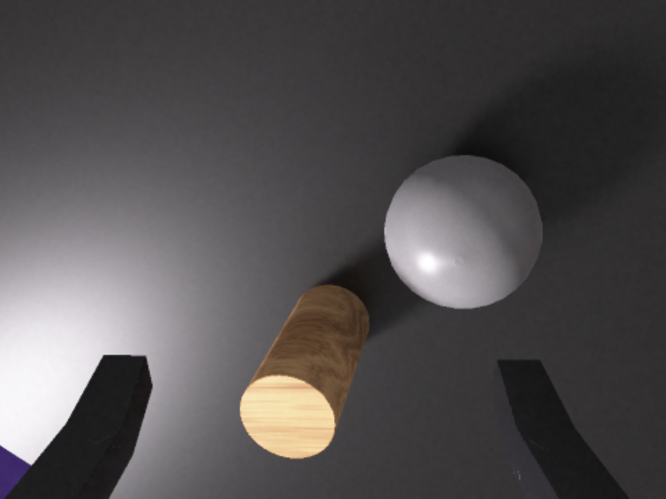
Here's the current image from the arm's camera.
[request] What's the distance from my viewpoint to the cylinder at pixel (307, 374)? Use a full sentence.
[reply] In this image, the depth of the cylinder at pixel (307, 374) is roughly 21.5 cm.
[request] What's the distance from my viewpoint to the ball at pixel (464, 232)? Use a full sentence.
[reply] In this image, the depth of the ball at pixel (464, 232) is roughly 20.3 cm.
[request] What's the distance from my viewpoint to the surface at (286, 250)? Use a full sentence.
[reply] In this image, the depth of the surface at (286, 250) is roughly 27.7 cm.
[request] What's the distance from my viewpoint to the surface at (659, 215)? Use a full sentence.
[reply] In this image, the depth of the surface at (659, 215) is roughly 24.0 cm.
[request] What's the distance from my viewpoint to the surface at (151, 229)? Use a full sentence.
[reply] In this image, the depth of the surface at (151, 229) is roughly 28.7 cm.
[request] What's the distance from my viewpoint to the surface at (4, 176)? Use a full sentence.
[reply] In this image, the depth of the surface at (4, 176) is roughly 29.3 cm.
